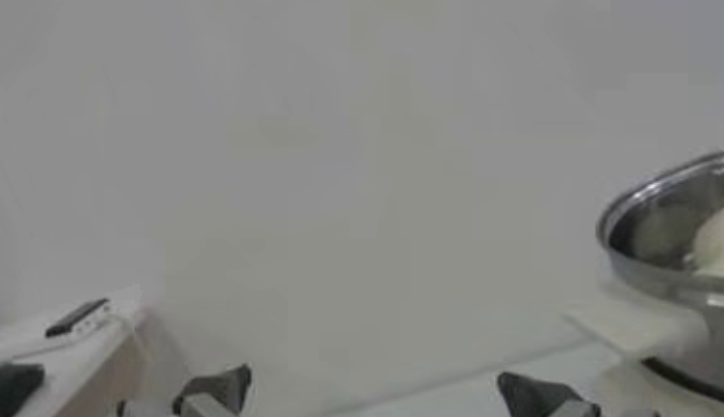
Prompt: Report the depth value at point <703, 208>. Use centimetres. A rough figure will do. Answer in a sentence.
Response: The depth of point <703, 208> is 50 centimetres.

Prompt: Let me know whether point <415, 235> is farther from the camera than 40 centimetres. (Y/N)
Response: Y.

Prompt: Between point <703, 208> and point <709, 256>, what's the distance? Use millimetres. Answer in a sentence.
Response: The actual distance between point <703, 208> and point <709, 256> is close to 55 millimetres.

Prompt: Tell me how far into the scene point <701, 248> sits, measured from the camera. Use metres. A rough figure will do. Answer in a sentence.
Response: The depth of point <701, 248> is 0.47 metres.

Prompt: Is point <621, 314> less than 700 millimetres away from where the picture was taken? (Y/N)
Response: Y.

